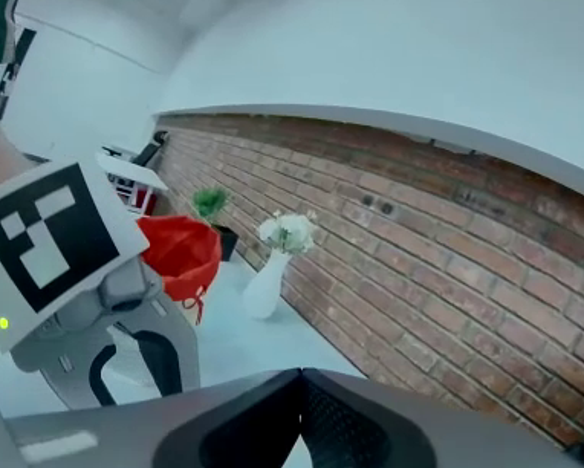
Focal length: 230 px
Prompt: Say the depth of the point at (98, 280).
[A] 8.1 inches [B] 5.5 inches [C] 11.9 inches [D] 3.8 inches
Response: [D]

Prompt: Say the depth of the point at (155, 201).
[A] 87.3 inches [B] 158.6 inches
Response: [A]

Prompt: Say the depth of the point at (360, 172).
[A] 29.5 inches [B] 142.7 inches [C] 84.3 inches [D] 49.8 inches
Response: [A]

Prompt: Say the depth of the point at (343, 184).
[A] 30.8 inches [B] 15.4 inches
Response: [A]

